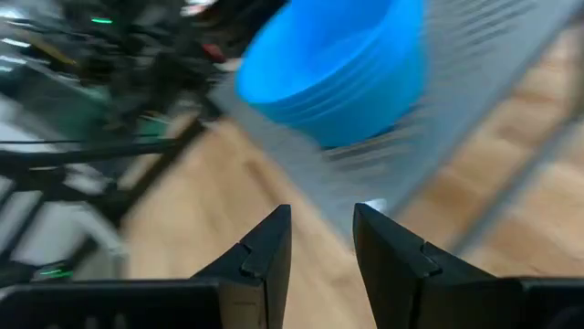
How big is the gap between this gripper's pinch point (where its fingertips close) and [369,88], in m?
0.085

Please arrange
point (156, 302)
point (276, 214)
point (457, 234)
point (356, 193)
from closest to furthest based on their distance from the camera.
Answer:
1. point (156, 302)
2. point (276, 214)
3. point (356, 193)
4. point (457, 234)

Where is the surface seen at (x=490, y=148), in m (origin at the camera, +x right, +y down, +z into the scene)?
(0.190, -0.018, 0.288)

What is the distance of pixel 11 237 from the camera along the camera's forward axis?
621 millimetres

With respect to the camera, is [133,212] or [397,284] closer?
[397,284]

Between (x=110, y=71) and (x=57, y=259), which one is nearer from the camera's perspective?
(x=110, y=71)

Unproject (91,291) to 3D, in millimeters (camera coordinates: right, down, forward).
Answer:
(-25, 15, 35)

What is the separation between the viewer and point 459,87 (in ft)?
0.582

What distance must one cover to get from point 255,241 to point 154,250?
0.539 metres

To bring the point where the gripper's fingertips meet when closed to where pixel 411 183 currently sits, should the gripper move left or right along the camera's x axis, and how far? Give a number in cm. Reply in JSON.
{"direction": "right", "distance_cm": 5.7}

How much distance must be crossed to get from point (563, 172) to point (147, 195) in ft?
2.286

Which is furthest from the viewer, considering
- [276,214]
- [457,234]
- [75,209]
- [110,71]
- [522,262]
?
[75,209]

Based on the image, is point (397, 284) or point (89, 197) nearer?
point (397, 284)

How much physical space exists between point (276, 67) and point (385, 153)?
0.108 metres

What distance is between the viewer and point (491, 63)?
17.3 centimetres

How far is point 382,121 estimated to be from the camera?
7.42 inches

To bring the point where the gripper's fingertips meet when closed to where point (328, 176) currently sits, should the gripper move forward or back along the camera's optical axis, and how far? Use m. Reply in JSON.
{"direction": "forward", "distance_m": 0.093}

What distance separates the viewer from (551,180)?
0.796 ft

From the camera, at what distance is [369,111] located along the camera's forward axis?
0.177 metres

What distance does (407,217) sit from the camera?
0.996 ft

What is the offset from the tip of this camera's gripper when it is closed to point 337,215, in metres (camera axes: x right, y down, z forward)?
(0.015, 0.011, 0.074)

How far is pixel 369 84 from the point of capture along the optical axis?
0.523 ft

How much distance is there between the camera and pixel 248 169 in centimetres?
49.9

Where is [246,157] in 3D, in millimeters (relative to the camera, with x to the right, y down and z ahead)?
(-84, -16, 519)

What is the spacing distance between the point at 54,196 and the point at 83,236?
0.396ft

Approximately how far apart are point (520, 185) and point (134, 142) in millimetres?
667

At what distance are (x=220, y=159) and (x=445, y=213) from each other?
0.405 meters
